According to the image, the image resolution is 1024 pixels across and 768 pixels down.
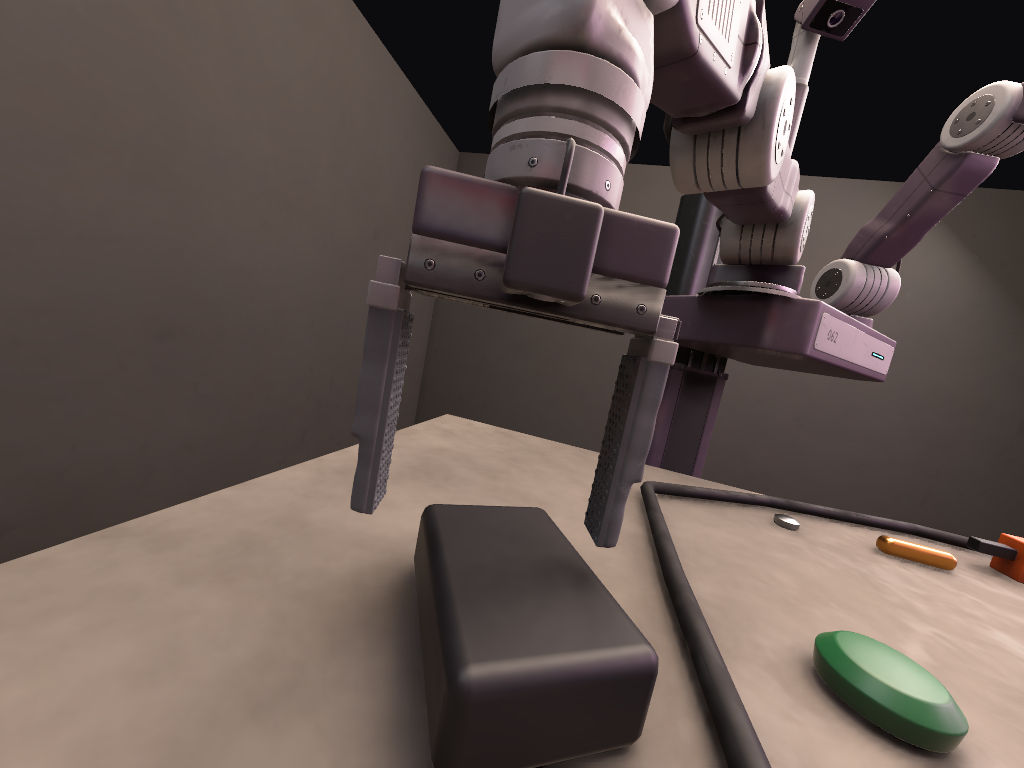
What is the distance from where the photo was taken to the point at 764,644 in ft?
0.76

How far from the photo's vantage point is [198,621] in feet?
0.56

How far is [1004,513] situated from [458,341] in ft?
8.38

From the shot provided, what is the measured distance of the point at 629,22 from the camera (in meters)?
0.14

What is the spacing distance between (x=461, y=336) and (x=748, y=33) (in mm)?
1880

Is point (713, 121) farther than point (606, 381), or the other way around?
point (606, 381)

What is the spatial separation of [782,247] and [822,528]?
1.263ft

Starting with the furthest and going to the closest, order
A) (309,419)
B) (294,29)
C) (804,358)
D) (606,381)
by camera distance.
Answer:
1. (606,381)
2. (309,419)
3. (294,29)
4. (804,358)

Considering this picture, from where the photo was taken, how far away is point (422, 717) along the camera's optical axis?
0.15m

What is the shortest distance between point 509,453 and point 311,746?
1.304 ft

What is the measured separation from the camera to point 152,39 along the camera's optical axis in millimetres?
739

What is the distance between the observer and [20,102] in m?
0.60

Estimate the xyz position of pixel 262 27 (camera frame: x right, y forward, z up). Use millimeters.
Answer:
(-640, 929, 914)

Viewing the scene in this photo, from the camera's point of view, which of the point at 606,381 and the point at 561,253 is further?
the point at 606,381

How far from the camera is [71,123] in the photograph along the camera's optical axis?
2.168 feet

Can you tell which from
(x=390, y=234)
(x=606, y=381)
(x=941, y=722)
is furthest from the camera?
(x=606, y=381)

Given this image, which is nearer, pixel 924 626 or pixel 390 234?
pixel 924 626

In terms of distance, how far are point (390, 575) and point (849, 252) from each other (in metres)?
1.00

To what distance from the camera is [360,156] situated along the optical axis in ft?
4.37

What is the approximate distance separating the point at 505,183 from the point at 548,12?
6.1 cm

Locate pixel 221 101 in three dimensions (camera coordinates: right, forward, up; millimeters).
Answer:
(-704, 877, 684)

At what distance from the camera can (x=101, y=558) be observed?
0.645 feet

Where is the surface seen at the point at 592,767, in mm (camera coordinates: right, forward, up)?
(32, 142, -151)
